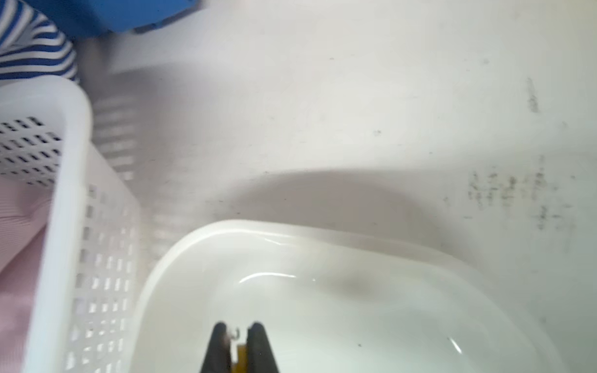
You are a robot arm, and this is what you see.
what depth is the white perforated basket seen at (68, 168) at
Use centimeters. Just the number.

12.8

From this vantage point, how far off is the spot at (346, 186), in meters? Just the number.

0.215

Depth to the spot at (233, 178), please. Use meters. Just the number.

0.229

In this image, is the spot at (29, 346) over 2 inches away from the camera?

yes

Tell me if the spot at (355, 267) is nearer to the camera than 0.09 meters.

no

